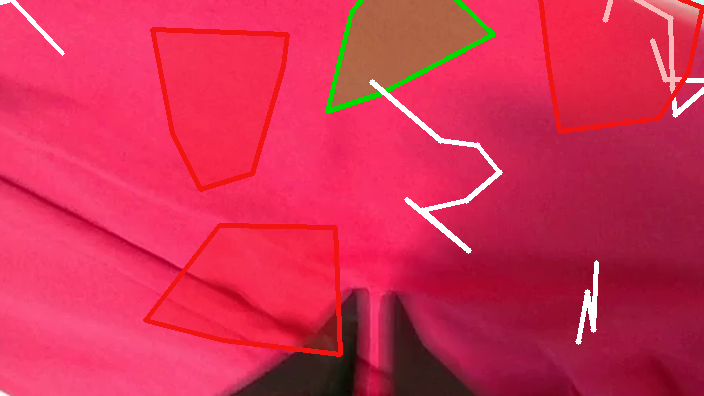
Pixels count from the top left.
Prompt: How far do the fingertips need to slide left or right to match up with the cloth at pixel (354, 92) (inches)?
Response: left: 0.2

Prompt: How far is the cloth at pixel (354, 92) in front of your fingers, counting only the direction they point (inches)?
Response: 1.8

